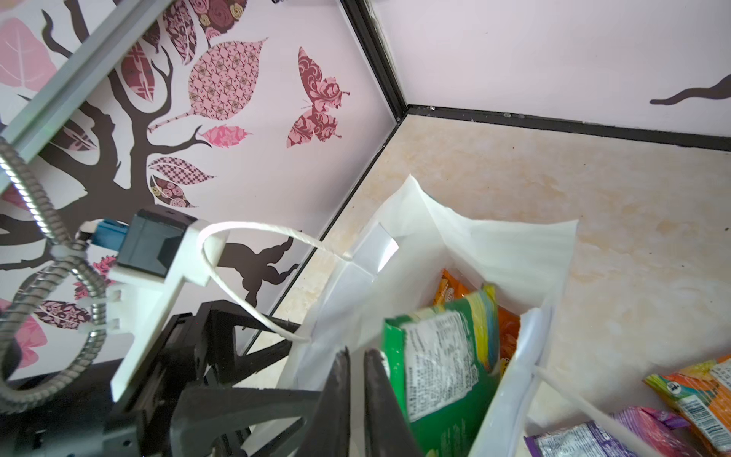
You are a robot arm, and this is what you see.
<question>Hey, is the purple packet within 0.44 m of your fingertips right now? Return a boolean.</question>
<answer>True</answer>
